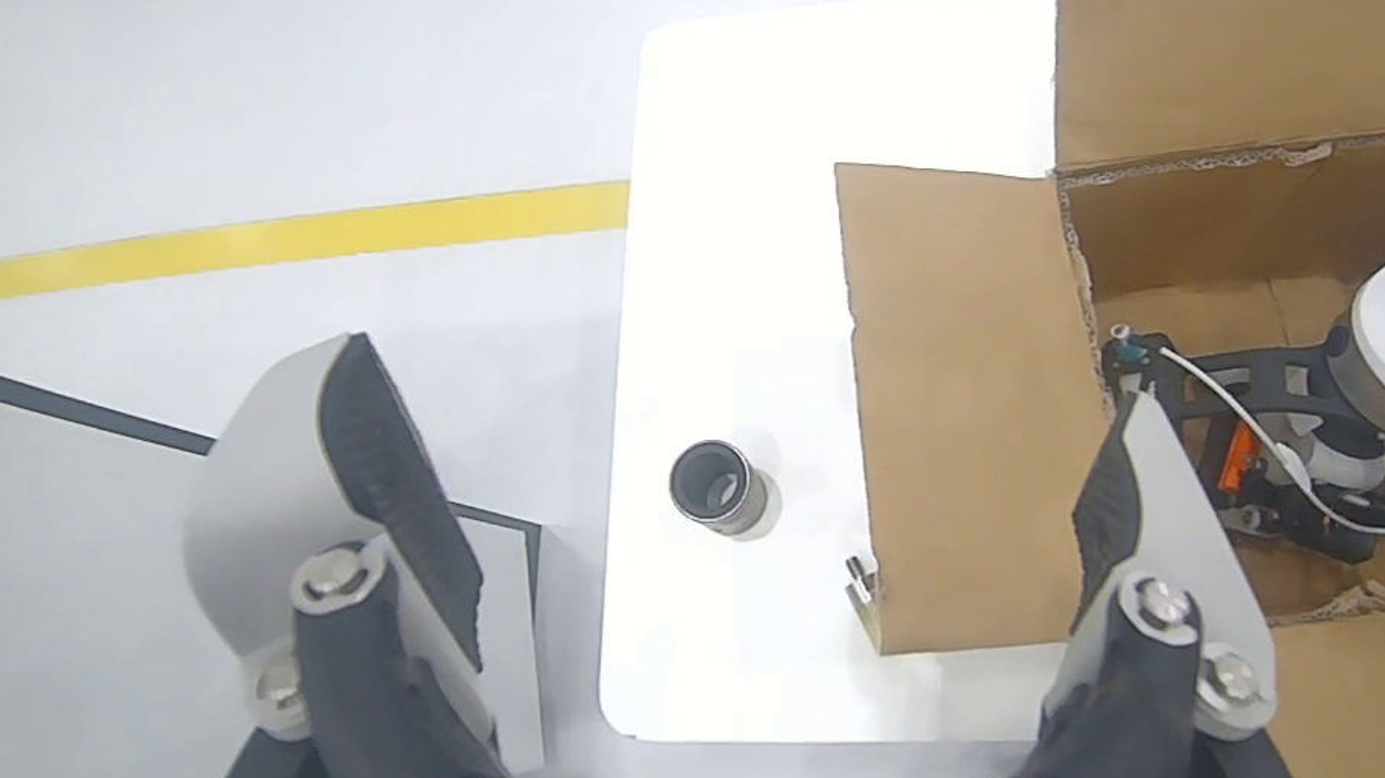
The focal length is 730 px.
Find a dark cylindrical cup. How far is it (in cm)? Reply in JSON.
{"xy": [715, 484], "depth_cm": 44.5}
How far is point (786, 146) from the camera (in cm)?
59.9
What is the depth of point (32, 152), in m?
1.539
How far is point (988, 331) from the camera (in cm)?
34.1
